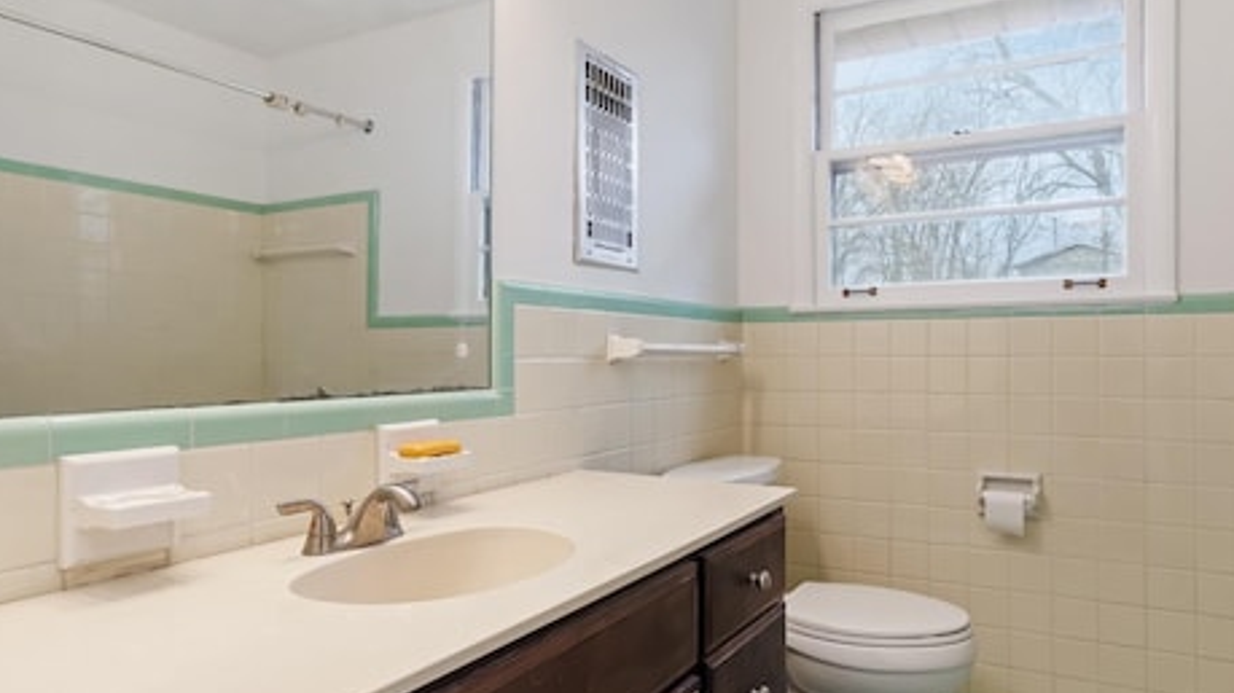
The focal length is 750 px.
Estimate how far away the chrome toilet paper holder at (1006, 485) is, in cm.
208.8
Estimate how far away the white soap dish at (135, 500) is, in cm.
85.1
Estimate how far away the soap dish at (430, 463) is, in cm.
120.0
